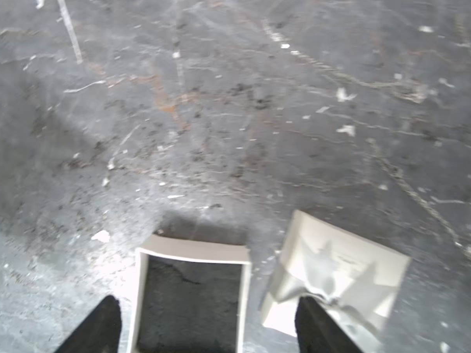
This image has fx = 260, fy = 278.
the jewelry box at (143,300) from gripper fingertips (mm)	124
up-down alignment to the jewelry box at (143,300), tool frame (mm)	down 87
